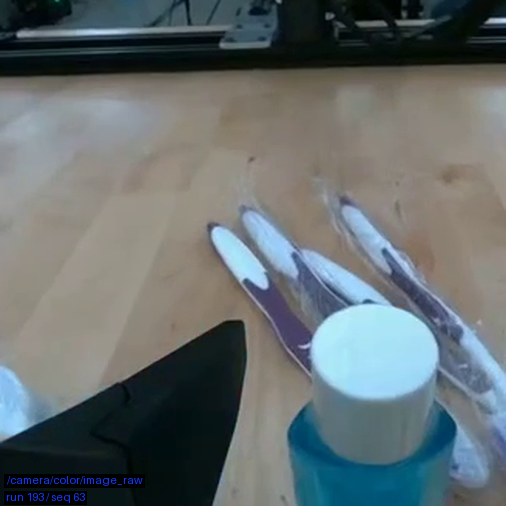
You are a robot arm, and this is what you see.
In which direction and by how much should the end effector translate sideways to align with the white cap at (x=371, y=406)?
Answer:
0.3 centimeters to the left.
